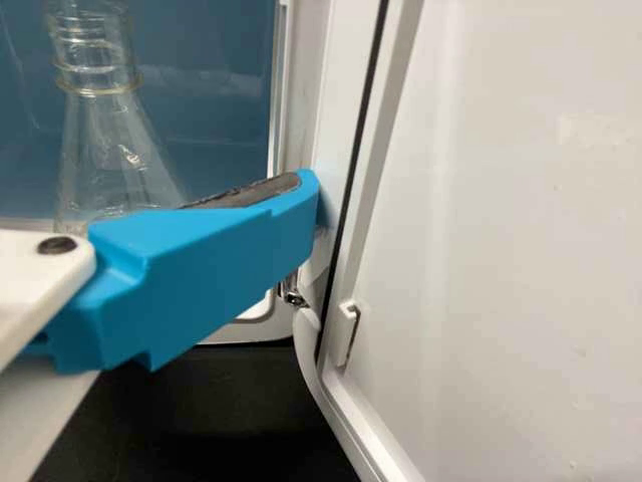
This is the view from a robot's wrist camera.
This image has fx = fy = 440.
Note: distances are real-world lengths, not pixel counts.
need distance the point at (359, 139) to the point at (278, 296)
Approx. 0.118 m
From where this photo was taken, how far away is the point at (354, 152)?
Approx. 0.151 m
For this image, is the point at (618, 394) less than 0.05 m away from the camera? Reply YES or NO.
NO
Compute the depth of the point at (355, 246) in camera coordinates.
Approx. 0.165 m
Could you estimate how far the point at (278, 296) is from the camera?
Approx. 0.238 m
